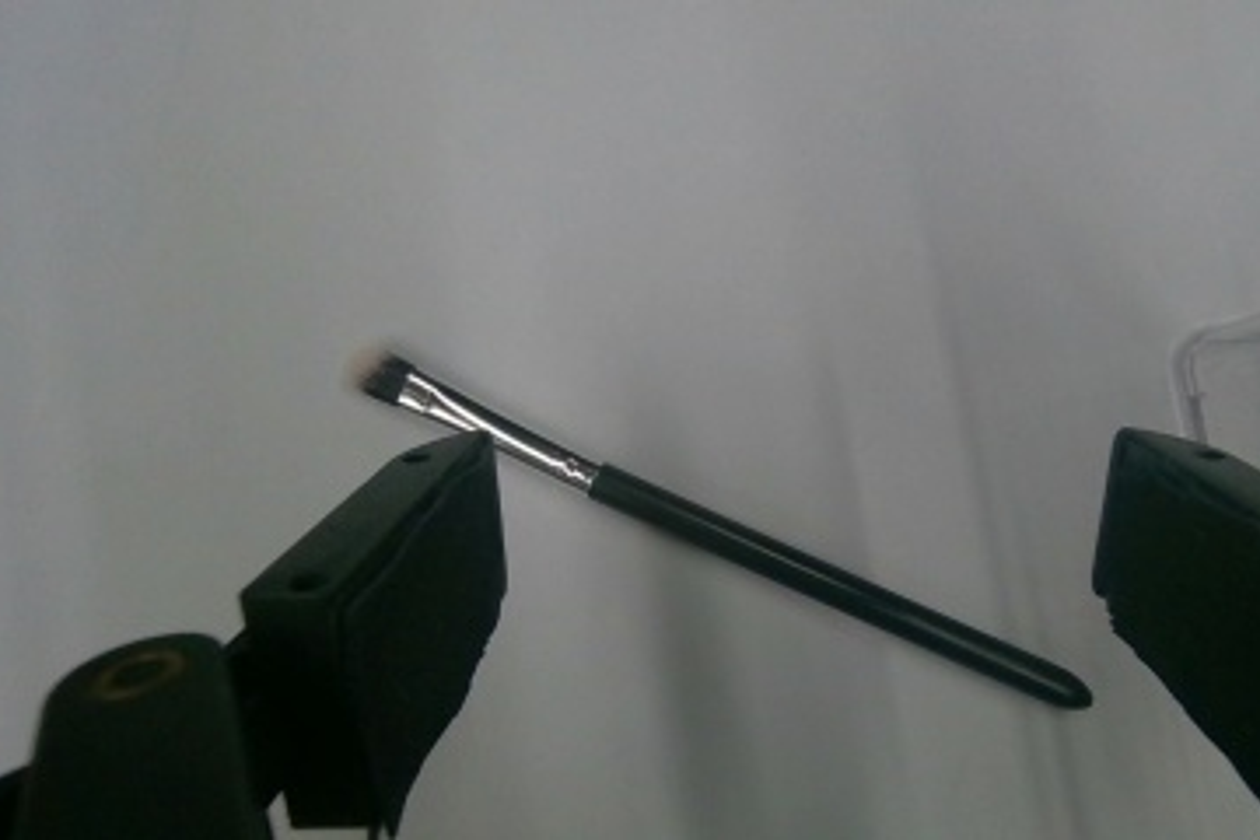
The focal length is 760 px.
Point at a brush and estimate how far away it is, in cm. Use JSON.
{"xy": [726, 533], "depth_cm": 14.6}
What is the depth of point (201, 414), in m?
0.149
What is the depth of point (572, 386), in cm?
15.1
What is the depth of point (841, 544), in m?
0.149
